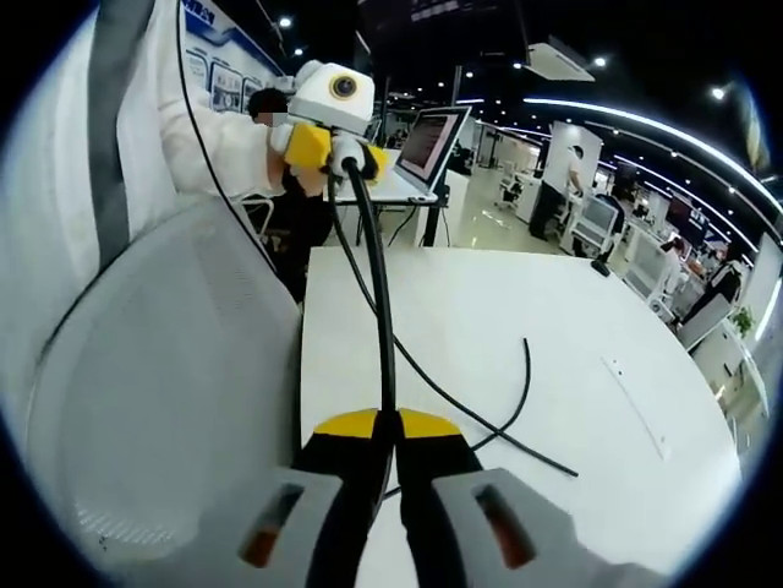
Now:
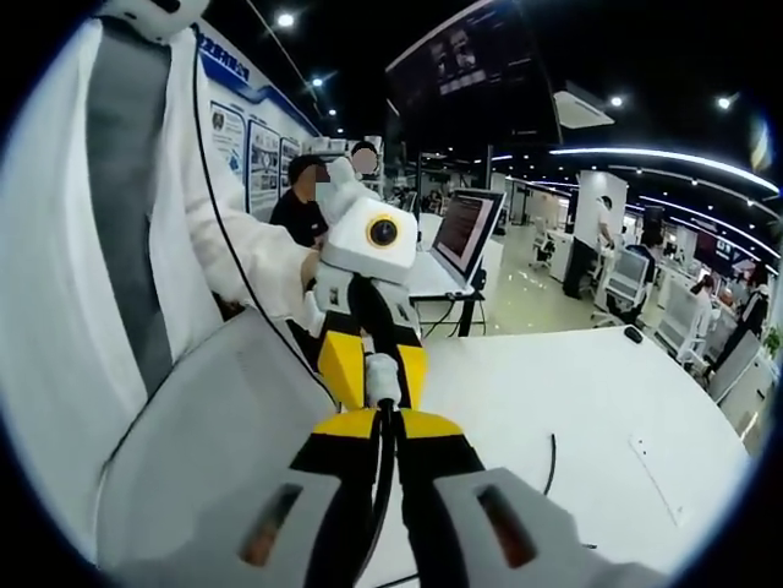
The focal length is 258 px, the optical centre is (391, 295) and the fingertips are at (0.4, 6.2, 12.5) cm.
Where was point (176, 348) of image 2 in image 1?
[135, 225]
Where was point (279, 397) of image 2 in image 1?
[237, 288]
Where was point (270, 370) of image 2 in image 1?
[229, 259]
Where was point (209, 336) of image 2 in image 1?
[168, 218]
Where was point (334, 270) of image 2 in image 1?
[298, 118]
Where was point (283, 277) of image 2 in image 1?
[247, 150]
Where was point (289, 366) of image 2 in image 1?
[248, 259]
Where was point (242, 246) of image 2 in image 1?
[208, 128]
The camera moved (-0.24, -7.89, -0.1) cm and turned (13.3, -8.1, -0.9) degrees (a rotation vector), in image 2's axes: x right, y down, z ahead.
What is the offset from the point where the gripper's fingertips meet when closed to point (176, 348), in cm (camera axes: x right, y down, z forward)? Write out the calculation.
In image 1: (135, 225)
Lens distortion: too large to triangulate
Depth by eye ≈ 18.0 cm
Right of the camera ≈ -20.7 cm
Down from the camera ≈ 5.1 cm
From the fingertips = (right, down, depth) - fingertips = (-20.7, 5.1, 18.0) - (0.4, 6.2, 12.5) = (-21.1, -1.1, 5.5) cm
Is that point where the fingertips would close? no
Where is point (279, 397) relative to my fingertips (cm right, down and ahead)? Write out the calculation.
In image 1: (237, 288)
Lens distortion: too large to triangulate
Depth by eye ≈ 29.9 cm
Right of the camera ≈ -14.8 cm
Down from the camera ≈ 13.4 cm
From the fingertips = (right, down, depth) - fingertips = (-14.8, 13.4, 29.9) - (0.4, 6.2, 12.5) = (-15.2, 7.2, 17.4) cm
Is that point where the fingertips would close? no
